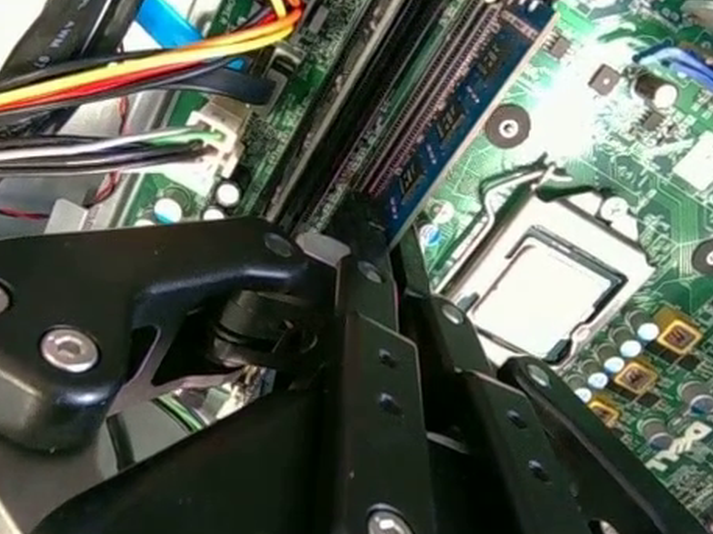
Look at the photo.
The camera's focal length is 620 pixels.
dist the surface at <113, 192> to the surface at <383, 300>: 11 centimetres.
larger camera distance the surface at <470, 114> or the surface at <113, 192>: The surface at <113, 192>.
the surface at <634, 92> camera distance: 16 centimetres.
